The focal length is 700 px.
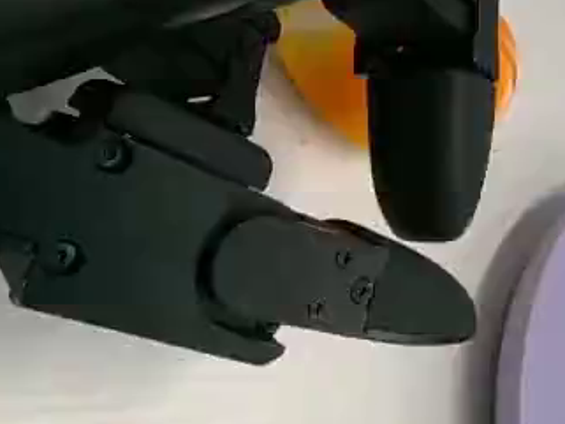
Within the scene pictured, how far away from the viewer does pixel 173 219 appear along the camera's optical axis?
0.303ft

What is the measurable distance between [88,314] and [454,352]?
0.195 m

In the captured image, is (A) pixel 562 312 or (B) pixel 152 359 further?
(A) pixel 562 312

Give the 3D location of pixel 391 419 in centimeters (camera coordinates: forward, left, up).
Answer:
(23.7, -3.7, -6.9)

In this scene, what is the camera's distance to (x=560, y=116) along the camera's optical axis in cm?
30.9

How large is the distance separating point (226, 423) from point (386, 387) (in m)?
0.060

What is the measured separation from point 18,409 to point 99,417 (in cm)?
1.9

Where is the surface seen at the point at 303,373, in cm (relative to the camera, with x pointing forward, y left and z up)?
(21.9, -0.7, -4.9)

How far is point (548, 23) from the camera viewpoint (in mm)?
309

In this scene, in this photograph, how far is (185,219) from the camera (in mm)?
93

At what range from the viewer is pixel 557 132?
30.5 centimetres

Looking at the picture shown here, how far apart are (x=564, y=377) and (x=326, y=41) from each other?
179 mm

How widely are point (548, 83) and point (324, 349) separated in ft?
0.558

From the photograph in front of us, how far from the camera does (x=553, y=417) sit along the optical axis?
278mm

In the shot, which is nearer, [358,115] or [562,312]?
[358,115]

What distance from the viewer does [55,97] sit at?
0.599 ft

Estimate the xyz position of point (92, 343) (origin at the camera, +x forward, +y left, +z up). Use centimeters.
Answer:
(18.5, 4.6, -3.2)

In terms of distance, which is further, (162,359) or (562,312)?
(562,312)

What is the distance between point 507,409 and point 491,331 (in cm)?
3.6

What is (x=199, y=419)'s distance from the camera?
0.654 feet

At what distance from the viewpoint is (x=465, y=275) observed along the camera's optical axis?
0.863ft
